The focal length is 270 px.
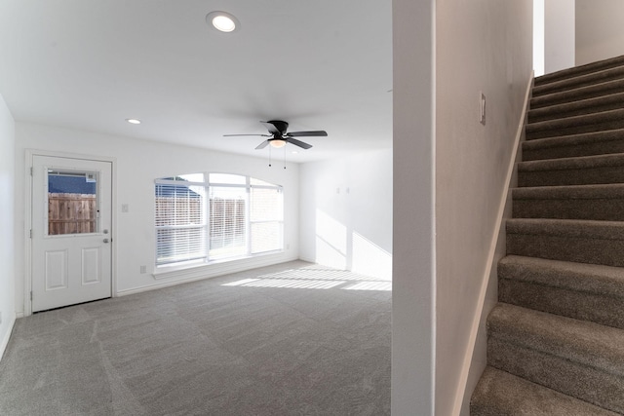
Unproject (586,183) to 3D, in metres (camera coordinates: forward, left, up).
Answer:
(1.57, -1.59, 0.14)

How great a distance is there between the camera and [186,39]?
1.77 meters

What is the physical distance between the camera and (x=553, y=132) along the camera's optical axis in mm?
1981

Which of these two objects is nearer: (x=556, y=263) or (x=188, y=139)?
(x=556, y=263)

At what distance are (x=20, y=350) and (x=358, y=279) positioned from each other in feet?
14.9

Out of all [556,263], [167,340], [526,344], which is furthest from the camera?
[167,340]

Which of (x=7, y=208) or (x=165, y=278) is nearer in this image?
(x=7, y=208)

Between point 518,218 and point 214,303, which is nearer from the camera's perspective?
point 518,218

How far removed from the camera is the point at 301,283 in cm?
486

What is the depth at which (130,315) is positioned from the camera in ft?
11.4

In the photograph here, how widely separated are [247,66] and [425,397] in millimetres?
2280

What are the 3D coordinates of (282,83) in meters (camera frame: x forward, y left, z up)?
(2.40, 0.26, 1.11)

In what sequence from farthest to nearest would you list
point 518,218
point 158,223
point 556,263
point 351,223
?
point 351,223 > point 158,223 > point 518,218 > point 556,263

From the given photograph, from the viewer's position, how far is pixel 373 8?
1483 millimetres

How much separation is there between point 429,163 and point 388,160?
15.1ft

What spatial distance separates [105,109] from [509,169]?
12.7 ft

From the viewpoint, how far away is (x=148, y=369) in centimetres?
229

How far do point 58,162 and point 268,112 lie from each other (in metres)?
3.06

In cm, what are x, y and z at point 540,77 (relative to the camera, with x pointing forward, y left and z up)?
(265, -224, 128)

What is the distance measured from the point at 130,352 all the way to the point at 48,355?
73cm

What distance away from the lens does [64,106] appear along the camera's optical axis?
9.66 feet

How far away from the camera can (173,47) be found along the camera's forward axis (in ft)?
6.08

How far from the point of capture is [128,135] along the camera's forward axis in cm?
418
